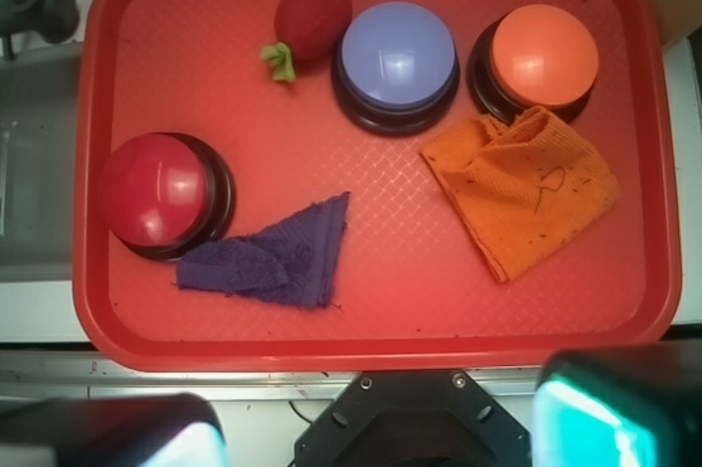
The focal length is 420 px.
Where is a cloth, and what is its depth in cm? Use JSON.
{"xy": [523, 189], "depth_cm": 26.3}
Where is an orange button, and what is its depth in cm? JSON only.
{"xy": [545, 56], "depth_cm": 25.3}
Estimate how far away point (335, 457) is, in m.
0.264
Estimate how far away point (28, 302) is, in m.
0.287
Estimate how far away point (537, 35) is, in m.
0.254
